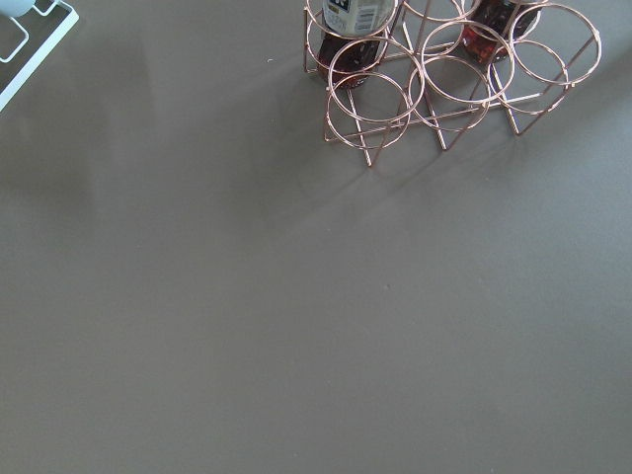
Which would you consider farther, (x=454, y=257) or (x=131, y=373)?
(x=454, y=257)

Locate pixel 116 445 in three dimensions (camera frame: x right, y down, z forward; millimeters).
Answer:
(-193, 199, 441)

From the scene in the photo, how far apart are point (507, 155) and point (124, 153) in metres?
0.429

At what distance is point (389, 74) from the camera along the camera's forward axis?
54.1cm

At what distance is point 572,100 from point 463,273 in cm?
25.3

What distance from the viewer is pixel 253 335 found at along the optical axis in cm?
46.9

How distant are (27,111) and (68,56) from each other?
0.080 m

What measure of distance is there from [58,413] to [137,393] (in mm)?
77

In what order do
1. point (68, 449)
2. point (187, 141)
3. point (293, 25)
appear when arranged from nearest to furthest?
point (68, 449), point (187, 141), point (293, 25)

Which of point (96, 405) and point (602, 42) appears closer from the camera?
point (96, 405)

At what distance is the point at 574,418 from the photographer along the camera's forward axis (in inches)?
18.05

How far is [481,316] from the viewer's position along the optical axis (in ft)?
1.573

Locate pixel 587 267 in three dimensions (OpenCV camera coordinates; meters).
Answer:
(0.292, 0.030, 0.495)

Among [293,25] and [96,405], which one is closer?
[96,405]

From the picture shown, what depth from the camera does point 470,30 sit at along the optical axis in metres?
0.510

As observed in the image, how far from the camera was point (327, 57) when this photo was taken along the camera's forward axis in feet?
1.559

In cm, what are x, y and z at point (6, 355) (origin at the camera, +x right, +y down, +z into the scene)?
(-31.0, 11.6, 45.7)

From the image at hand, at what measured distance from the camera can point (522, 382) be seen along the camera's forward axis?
0.465 metres

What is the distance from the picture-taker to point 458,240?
0.498 meters

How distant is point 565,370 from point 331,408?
243mm

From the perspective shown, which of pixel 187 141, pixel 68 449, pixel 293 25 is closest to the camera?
pixel 68 449

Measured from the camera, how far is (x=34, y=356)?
1.501 ft

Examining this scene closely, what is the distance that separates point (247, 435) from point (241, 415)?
0.020 meters
